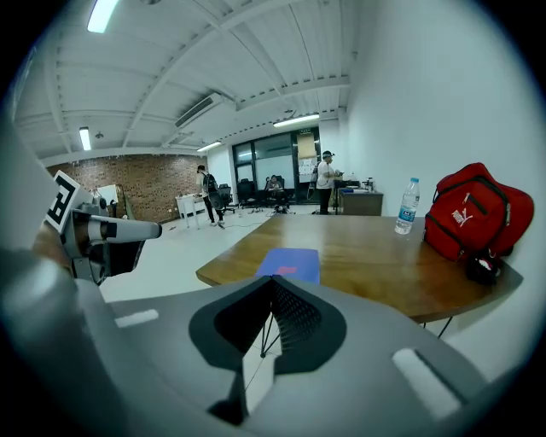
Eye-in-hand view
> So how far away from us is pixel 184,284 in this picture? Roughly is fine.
Roughly 114 cm.
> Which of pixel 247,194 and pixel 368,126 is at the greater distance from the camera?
Pixel 247,194.
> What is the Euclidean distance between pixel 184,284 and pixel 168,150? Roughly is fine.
Roughly 460 cm.
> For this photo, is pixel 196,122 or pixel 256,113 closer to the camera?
Pixel 196,122.
